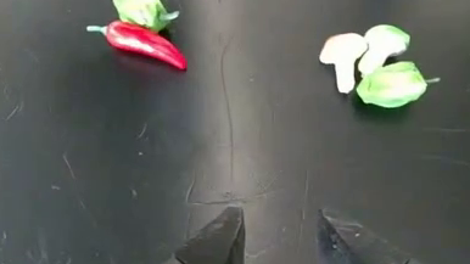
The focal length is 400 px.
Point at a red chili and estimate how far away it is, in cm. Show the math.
Position in the image: (145, 45)
Edges: (96, 26), (182, 55)
Size in the image = √((182 − 96)² + (55 − 26)²) = 91 px
Real size ≈ 5.8 cm
Depth = focal length × real size ÷ size in the image = 400 × 5.8 ÷ 91 = 25.5 cm
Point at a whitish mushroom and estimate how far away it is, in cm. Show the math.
Position in the image: (345, 56)
Edges: (321, 53), (354, 65)
Size in the image = √((354 − 321)² + (65 − 53)²) = 35 px
Real size ≈ 2.1 cm
Depth = focal length × real size ÷ size in the image = 400 × 2.1 ÷ 35 = 24.0 cm
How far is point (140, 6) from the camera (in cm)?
23.7
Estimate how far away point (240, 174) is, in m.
0.213
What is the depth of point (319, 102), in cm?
23.7
